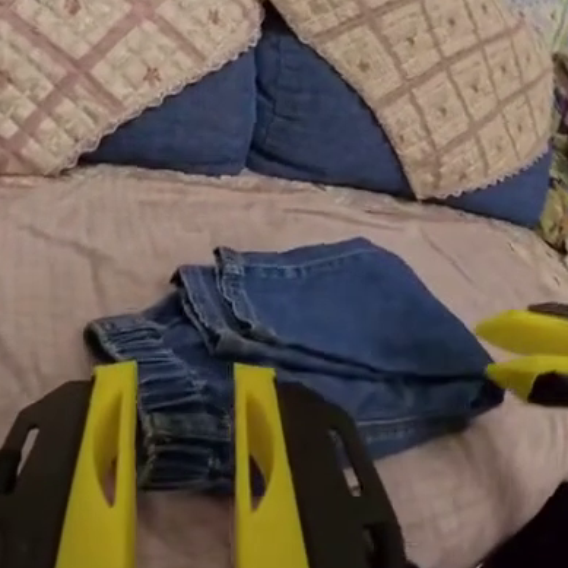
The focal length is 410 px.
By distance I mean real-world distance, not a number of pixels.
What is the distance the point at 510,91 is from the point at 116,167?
1.591 metres

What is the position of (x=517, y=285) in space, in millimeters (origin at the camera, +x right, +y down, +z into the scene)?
(799, -26, 1327)

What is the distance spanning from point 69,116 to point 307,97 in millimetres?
690

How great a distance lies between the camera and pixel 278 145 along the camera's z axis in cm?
128.2

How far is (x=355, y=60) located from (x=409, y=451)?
1.133m

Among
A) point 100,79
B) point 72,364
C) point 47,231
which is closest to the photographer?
point 72,364

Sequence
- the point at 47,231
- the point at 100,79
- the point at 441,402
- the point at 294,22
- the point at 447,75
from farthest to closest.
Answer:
the point at 447,75 → the point at 294,22 → the point at 100,79 → the point at 47,231 → the point at 441,402

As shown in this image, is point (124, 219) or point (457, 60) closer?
point (124, 219)

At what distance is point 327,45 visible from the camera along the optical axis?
3.907 ft

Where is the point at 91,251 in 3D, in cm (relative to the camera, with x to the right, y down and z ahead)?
(-35.0, -7.0, 70.9)

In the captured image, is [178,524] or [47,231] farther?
[47,231]

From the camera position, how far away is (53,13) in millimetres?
778

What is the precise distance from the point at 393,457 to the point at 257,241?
53.9 cm

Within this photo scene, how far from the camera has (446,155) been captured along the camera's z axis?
57.08 inches

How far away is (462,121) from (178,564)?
1.616 meters

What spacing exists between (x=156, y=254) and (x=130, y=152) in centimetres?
42.2

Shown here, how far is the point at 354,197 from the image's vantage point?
4.585 feet

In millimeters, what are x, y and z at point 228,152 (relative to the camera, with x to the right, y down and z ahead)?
(-148, -387, 1187)

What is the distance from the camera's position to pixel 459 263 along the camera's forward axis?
1.243m

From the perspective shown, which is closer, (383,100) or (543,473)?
(543,473)

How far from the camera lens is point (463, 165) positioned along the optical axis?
4.926ft

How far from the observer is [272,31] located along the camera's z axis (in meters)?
1.167

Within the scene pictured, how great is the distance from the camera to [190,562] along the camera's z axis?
36.7cm
